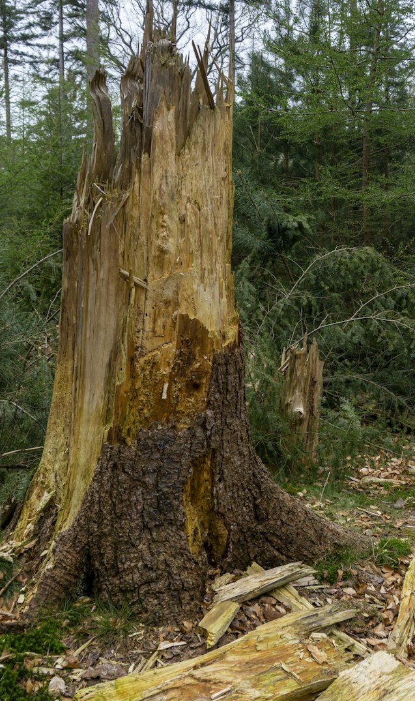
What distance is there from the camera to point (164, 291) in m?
2.73

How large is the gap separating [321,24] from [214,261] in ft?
17.5

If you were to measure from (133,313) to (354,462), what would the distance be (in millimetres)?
3686

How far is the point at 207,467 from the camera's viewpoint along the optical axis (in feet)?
9.48

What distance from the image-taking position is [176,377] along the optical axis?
9.00 ft

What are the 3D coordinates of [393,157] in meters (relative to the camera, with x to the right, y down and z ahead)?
(2.72, -2.84, 8.65)

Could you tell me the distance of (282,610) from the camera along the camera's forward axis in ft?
9.60

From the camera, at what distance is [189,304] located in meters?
2.76

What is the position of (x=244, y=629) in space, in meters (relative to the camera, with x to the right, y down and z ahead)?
(0.16, 1.28, 2.79)

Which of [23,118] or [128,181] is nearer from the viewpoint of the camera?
[128,181]

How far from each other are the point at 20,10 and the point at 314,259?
703 inches

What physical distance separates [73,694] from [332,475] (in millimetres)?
3316

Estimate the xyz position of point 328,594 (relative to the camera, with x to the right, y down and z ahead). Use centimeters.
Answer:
(61, 124, 311)

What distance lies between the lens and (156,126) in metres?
2.68

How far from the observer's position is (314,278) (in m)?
7.24

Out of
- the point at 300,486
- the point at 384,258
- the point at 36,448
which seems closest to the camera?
the point at 36,448

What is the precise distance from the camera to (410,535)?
390 cm

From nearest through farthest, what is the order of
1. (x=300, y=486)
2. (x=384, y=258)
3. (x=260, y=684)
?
(x=260, y=684)
(x=300, y=486)
(x=384, y=258)

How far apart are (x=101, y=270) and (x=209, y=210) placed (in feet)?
2.00

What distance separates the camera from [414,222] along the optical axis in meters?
8.84

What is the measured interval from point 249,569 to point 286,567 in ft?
0.63

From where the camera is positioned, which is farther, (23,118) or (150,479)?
(23,118)

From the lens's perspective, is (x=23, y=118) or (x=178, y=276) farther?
(x=23, y=118)
